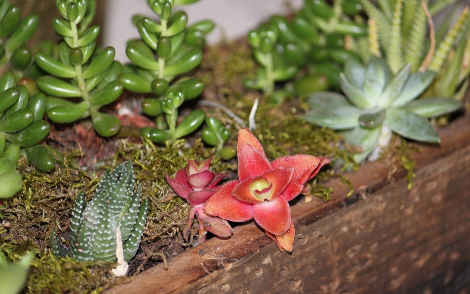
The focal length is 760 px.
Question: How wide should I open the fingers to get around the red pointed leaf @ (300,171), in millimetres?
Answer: 15 millimetres

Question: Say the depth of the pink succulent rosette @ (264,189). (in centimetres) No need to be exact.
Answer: 30 centimetres

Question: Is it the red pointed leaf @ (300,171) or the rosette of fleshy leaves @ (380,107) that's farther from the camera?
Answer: the rosette of fleshy leaves

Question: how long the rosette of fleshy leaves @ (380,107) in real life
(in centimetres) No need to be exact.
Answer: 8 centimetres

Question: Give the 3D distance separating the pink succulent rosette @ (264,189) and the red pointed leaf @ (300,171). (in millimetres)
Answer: 20 millimetres

